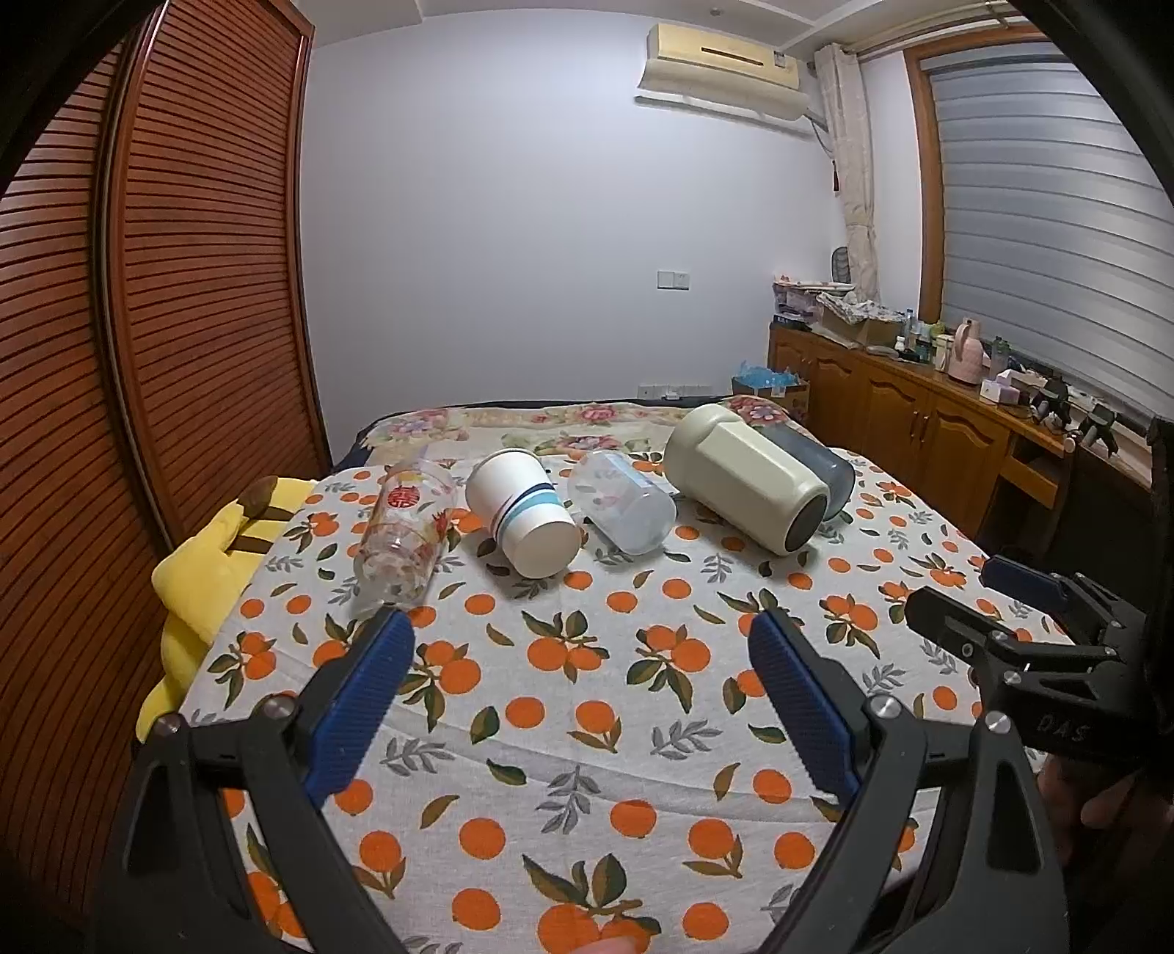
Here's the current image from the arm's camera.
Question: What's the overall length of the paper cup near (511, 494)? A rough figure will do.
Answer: 4in

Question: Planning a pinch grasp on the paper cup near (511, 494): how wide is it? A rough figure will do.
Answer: 2in

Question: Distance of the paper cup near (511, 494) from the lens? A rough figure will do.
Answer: 12in

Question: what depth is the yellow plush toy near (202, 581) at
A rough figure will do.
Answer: 15in

